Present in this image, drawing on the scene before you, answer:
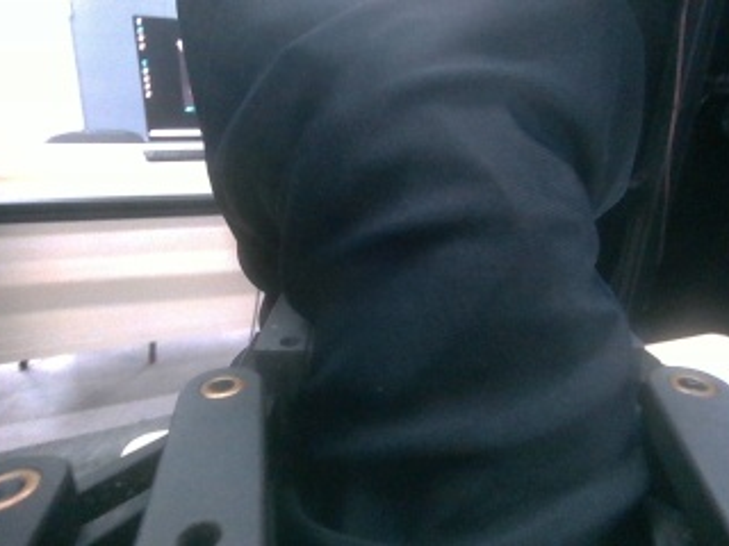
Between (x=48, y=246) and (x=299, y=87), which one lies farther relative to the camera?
(x=48, y=246)

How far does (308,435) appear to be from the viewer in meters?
0.077

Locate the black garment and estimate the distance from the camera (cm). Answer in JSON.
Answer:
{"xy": [445, 283], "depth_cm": 6.9}

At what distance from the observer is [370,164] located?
74mm

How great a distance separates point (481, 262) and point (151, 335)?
1489mm

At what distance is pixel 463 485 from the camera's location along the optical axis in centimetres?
6.5

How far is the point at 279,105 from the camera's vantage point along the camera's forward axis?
8.2 centimetres

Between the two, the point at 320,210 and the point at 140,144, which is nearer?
the point at 320,210

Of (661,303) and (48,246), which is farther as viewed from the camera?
(661,303)

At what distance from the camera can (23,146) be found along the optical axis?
136.3 centimetres

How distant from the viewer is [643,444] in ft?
0.225

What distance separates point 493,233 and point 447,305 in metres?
0.012

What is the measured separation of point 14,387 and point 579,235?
187.5 cm

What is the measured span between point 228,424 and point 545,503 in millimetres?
43

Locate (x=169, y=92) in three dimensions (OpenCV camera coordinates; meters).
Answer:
(-0.583, -0.544, 1.497)

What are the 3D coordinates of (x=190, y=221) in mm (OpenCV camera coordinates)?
(-462, -136, 1328)

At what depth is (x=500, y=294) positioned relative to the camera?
0.223 feet

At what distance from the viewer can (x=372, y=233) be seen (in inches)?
2.89
